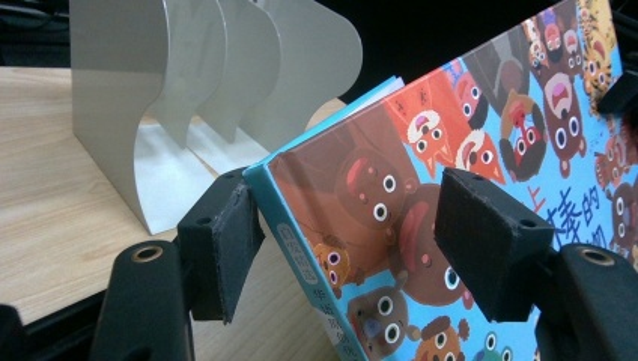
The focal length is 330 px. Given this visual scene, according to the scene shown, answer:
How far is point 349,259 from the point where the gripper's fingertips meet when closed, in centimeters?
2.0

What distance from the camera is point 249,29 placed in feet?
0.95

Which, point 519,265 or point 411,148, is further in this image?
point 411,148

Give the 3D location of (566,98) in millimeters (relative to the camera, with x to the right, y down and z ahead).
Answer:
(142, -47, 185)

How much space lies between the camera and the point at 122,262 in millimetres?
64

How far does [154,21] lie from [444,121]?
150 millimetres

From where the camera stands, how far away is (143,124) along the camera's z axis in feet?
1.11

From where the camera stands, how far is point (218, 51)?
24.0cm

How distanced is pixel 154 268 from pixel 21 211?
0.23 m

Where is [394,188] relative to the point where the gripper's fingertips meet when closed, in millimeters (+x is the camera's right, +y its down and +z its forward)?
(17, -5, 3)

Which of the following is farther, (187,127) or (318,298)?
(187,127)

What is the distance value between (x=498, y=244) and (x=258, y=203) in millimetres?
61

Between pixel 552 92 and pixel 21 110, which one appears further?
pixel 21 110

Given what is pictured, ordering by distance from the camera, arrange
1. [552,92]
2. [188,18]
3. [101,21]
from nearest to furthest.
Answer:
1. [552,92]
2. [101,21]
3. [188,18]

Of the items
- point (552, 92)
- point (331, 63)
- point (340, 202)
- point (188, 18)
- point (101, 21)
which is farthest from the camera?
point (331, 63)

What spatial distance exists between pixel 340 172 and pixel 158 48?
12.8 cm

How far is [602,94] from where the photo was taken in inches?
8.21

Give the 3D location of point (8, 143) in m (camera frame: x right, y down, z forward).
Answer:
(-0.240, -0.029, 0.251)

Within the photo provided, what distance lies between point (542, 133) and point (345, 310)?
0.476ft

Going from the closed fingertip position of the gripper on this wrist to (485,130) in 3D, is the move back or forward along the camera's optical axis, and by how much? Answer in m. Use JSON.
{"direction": "forward", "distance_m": 0.032}

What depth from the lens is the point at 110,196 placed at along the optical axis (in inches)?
9.97

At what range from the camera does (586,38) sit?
20.1 cm

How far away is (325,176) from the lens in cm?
10.3

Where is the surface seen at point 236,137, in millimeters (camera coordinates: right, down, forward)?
(-99, -53, 395)

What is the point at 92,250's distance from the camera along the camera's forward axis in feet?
0.70

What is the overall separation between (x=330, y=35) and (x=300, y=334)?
10.52 inches

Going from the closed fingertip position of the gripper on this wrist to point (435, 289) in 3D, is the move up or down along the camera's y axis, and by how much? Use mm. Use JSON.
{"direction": "down", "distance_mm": 34}
